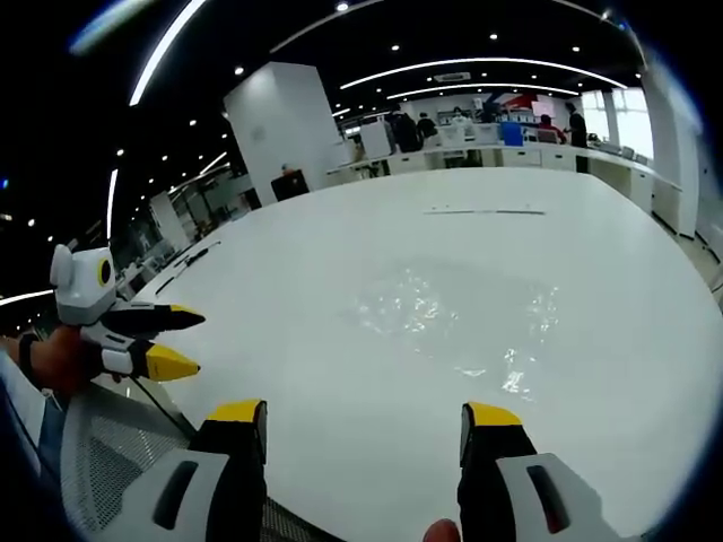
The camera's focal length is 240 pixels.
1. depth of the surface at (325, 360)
It's 24.9 centimetres away.
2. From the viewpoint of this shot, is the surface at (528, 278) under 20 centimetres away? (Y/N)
N
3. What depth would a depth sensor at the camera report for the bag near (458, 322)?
That's 24.2 centimetres.
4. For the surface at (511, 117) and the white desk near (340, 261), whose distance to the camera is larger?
the surface at (511, 117)
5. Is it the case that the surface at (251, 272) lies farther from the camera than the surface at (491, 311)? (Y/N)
Y
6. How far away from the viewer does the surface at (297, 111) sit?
I'd say 217.2 centimetres.
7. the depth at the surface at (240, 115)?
Somewhere near 209.1 centimetres.
